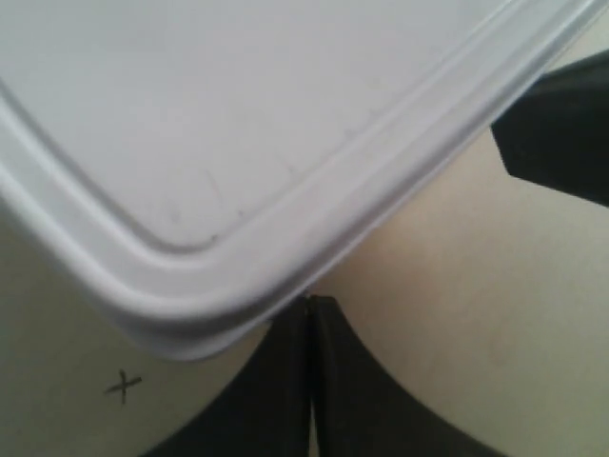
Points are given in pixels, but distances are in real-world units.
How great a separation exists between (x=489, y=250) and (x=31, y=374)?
0.484 ft

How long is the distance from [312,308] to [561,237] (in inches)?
4.01

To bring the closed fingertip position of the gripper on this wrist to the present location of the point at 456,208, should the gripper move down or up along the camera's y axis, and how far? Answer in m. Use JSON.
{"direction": "up", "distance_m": 0.031}

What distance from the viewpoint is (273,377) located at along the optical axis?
8.0 cm

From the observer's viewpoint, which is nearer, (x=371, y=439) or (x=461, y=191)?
(x=371, y=439)

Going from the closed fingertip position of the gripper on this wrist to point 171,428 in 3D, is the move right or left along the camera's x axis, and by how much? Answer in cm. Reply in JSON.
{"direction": "left", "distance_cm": 3.9}

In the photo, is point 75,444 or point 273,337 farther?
point 75,444

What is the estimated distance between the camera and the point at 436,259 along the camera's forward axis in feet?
0.512

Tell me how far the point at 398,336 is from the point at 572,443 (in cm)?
5.8

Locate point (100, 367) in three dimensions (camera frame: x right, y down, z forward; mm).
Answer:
(-60, 47, 141)

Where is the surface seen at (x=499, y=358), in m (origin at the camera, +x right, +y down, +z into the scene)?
(0.061, 0.047, 0.146)

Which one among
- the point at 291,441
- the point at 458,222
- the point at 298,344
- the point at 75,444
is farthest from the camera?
the point at 458,222

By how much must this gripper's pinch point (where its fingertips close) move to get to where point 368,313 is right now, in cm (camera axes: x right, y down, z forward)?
(1.9, 0.2, 2.9)

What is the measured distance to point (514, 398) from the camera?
142 mm

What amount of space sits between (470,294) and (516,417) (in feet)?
0.122

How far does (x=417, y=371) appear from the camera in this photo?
0.144 metres

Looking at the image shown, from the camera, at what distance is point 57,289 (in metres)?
0.148

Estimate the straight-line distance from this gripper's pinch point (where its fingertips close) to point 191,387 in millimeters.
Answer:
45

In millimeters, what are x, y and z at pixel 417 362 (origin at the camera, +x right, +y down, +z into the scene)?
(35, 48, 145)

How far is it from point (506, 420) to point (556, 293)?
0.143 ft

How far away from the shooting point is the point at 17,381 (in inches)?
5.44

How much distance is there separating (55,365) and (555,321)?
15.4 cm

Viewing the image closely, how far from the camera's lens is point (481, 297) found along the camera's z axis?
152mm

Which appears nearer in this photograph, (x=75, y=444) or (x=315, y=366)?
(x=315, y=366)

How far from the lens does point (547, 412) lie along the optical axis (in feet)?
0.463

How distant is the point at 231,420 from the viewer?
0.219 feet

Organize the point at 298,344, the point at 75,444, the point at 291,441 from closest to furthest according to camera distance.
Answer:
the point at 291,441
the point at 298,344
the point at 75,444
